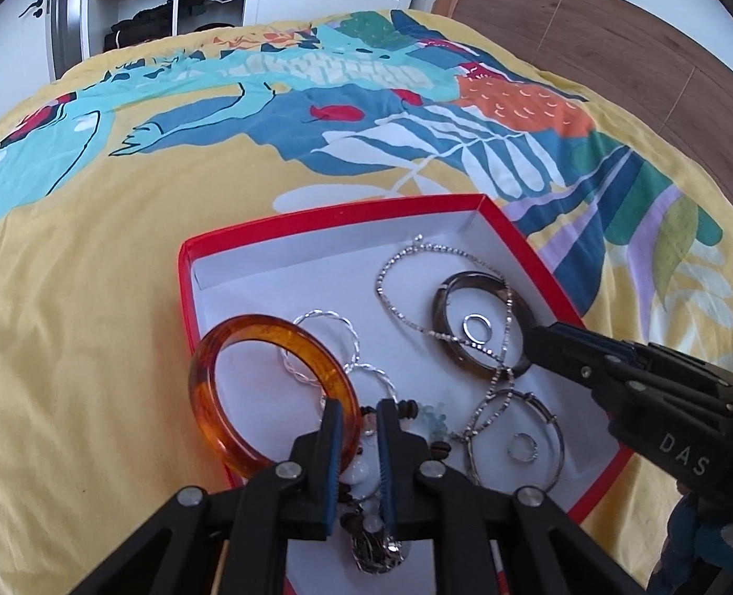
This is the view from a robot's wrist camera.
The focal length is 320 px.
the spot at column 302, row 196 distance to camera: 221 mm
far object the spot at column 428, row 324 vs the spot at column 293, row 60: The spot at column 293, row 60
Euclidean the spot at column 302, row 196–the spot at column 369, row 59: 539 mm
farther object (the spot at column 369, row 59 | the spot at column 390, row 588): The spot at column 369, row 59
range to the spot at column 427, row 204: 201 mm
the spot at column 390, row 588 to the spot at column 427, row 204 dist: 218 mm
lens-to-spot at column 573, row 378 distance: 121 mm
d(the spot at column 428, row 324, the spot at column 573, row 378): 89 mm
